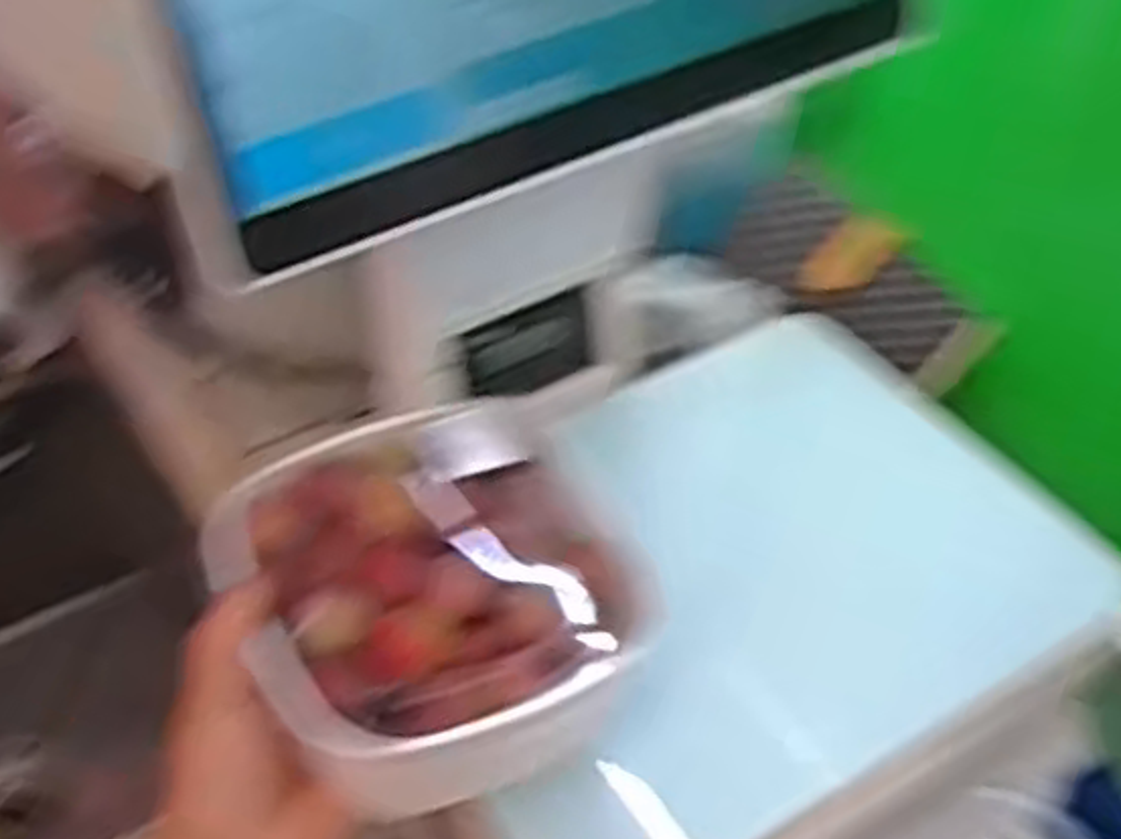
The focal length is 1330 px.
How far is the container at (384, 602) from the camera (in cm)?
56.8
